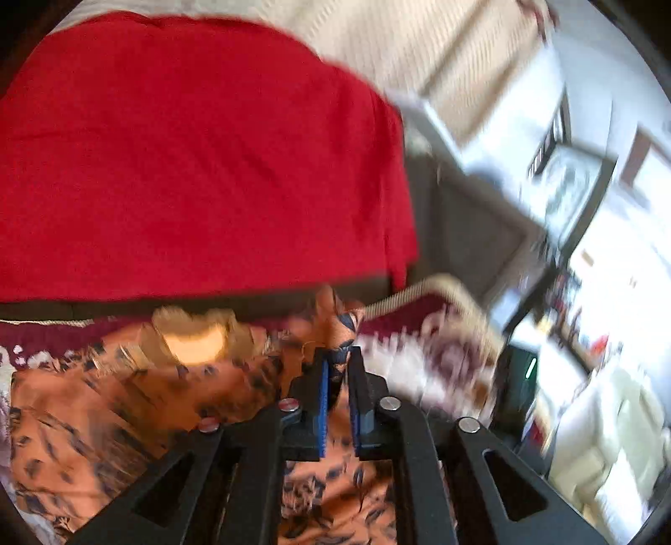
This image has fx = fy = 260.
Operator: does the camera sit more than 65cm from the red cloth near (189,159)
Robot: no
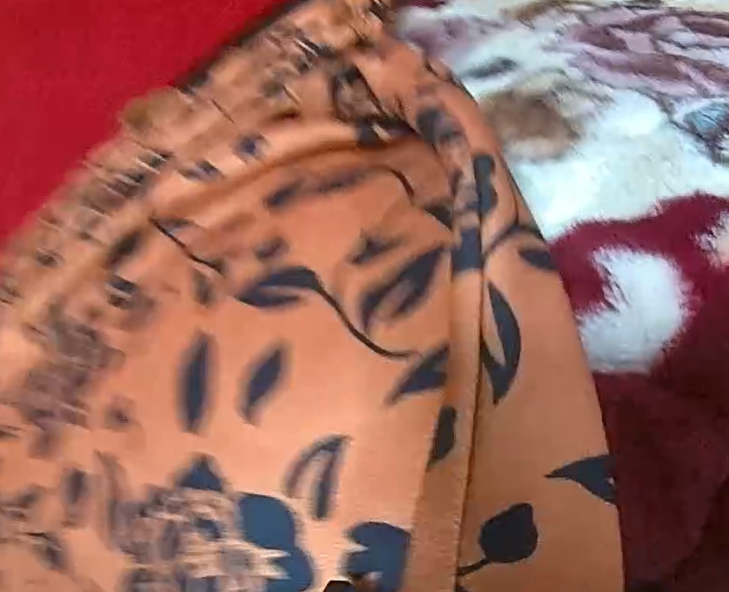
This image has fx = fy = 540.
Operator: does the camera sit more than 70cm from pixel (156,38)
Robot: no
